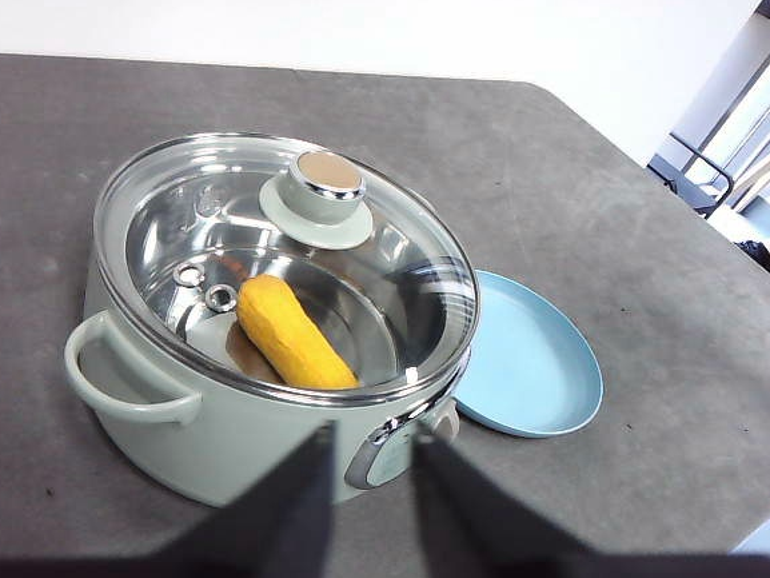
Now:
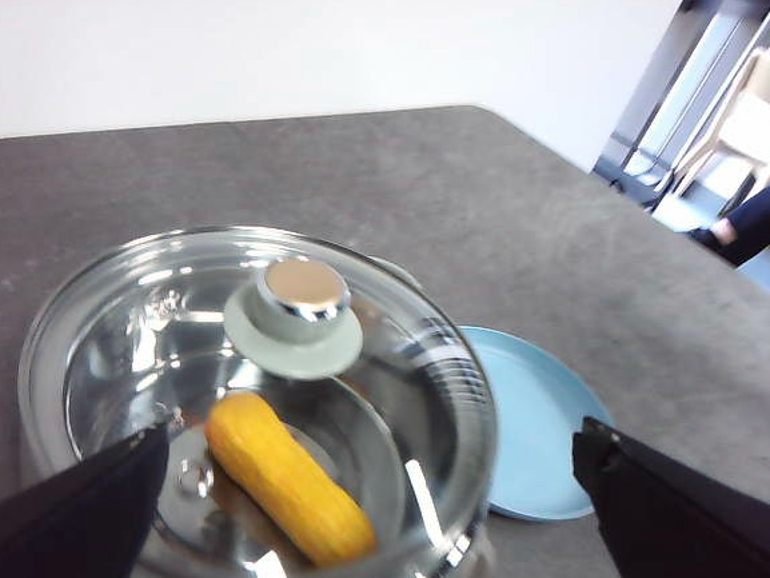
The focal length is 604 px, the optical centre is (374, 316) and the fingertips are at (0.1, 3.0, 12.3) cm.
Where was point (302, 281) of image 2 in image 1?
[327, 169]
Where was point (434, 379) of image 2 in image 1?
[431, 283]
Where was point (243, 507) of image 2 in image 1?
[258, 365]
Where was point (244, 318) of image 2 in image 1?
[277, 197]
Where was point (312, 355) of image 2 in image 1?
[330, 232]
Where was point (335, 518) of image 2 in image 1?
[332, 377]
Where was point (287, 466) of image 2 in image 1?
[298, 332]
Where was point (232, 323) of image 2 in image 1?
[267, 202]
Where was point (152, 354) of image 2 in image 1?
[202, 239]
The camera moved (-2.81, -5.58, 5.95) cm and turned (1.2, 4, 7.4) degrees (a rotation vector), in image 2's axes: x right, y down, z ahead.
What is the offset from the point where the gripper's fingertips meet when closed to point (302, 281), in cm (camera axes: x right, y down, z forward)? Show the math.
Match in image 1: (327, 169)
Lens distortion: small
With the camera's turn undone = (327, 169) rotated by (-1.2, -4, -7.4) degrees = (267, 191)
Disparity in y = 191 − 281 = -90 px
Pixels from centre = 191 − 316 = -125 px
Depth = (focal length × move down − pixels from centre × move ahead) ÷ disparity = (604 × (-5.58) − (-125) × 5.95) ÷ (-90) = (-3370.32 − (-743.75)) ÷ (-90) = -2626.57 ÷ (-90) = 29.2 cm
Right of the camera = (x − centre x) × depth ÷ focal length = (302 − 374) × 29.2 ÷ 604 = -3.5 cm
Down from the camera = (y − centre y) × depth ÷ focal length = (281 − 316) × 29.2 ÷ 604 = -1.7 cm
From the fingertips = (right, down, depth) − fingertips = (-3.5, -1.7, 29.2) − (0.1, 3.0, 12.3) = (-3.6, -4.7, 16.9) cm
Between the fingers? no
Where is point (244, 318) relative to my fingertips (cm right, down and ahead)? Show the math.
Match in image 1: (277, 197)
Lens distortion: small
With the camera's turn undone = (277, 197) rotated by (-1.2, -4, -7.4) degrees = (220, 225)
Disparity in y = 225 − 318 = -93 px
Pixels from centre = 225 − 316 = -91 px
Depth = (focal length × move down − pixels from centre × move ahead) ÷ disparity = (604 × (-5.58) − (-91) × 5.95) ÷ (-93) = (-3370.32 − (-541.45)) ÷ (-93) = -2828.87 ÷ (-93) = 30.4 cm
Right of the camera = (x − centre x) × depth ÷ focal length = (244 − 374) × 30.4 ÷ 604 = -6.5 cm
Down from the camera = (y − centre y) × depth ÷ focal length = (318 − 316) × 30.4 ÷ 604 = 0.1 cm
From the fingertips = (right, down, depth) − fingertips = (-6.5, 0.1, 30.4) − (0.1, 3.0, 12.3) = (-6.6, -2.9, 18.1) cm
Between the fingers? no
